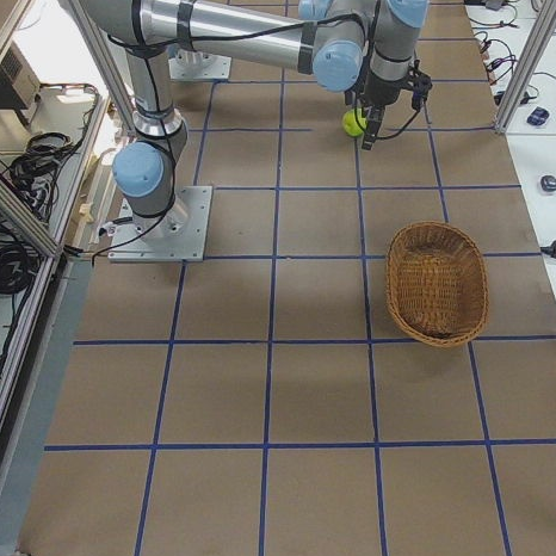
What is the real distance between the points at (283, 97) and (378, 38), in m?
0.761
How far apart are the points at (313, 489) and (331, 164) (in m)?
0.903
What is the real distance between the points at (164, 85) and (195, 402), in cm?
71.0
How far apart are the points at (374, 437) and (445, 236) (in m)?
0.542
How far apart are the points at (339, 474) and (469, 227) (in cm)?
73.5
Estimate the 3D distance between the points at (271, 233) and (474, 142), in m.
0.712
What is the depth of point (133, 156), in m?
1.036
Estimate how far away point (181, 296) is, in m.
1.125
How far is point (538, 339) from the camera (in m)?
1.059
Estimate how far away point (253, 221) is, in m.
1.241
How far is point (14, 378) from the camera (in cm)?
171.6
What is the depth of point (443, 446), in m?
0.942
